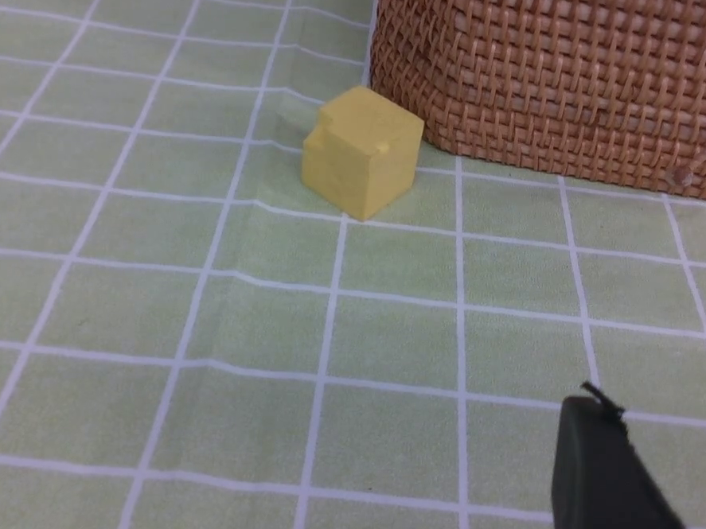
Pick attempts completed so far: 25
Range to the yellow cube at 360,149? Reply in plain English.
The yellow cube at 360,149 sits about 28 cm away.
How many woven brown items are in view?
There is one woven brown item in view.
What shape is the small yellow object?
It is roughly a cube.
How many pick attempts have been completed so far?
25 pick attempts
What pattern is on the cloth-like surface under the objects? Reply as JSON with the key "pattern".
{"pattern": "grid of pale lines"}
